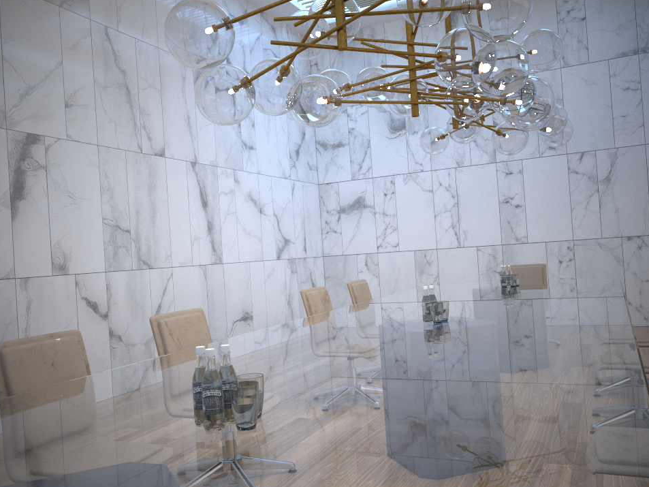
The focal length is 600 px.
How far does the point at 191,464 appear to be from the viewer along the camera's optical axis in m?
1.32

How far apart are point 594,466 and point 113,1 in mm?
6483

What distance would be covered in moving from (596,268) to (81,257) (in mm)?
6824

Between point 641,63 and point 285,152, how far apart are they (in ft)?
17.0

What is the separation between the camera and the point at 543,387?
1.82 m

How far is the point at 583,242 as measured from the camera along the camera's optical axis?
28.5ft

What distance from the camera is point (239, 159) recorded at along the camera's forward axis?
824 centimetres

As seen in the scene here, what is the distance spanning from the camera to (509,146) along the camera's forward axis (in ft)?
15.6

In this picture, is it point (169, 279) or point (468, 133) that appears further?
point (169, 279)

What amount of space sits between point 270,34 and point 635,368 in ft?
27.3

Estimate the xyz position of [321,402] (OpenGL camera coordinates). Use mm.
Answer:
(-8, -476, -1809)

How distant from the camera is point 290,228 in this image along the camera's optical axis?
9.43 meters

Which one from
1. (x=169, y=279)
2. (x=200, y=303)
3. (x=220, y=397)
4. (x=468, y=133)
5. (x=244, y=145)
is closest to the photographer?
(x=220, y=397)

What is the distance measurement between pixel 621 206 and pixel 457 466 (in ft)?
27.2

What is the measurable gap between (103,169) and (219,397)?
4951 mm

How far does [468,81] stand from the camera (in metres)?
2.78

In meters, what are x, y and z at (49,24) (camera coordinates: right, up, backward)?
(-2.51, 2.00, -5.50)

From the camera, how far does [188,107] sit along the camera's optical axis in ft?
24.0

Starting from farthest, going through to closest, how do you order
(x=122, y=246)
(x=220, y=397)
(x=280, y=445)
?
1. (x=122, y=246)
2. (x=220, y=397)
3. (x=280, y=445)

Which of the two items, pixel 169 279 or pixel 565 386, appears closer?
pixel 565 386

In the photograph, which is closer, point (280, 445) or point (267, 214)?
point (280, 445)

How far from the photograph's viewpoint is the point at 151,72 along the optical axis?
673 cm

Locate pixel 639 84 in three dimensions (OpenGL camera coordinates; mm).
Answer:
(4332, 2185, -8358)
